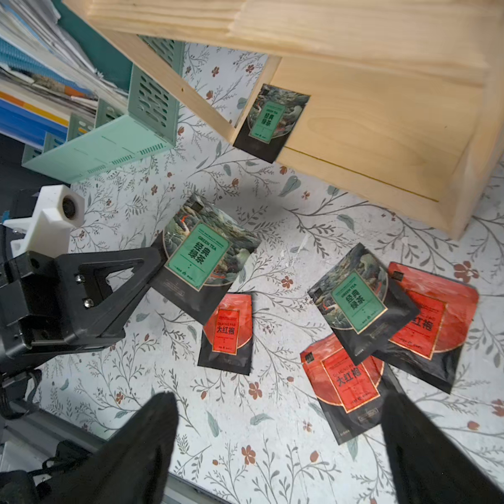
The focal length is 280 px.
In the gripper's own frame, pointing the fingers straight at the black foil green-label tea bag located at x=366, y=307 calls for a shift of 82 mm right and 90 mm down.
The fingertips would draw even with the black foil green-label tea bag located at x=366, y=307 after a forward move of 168 mm.
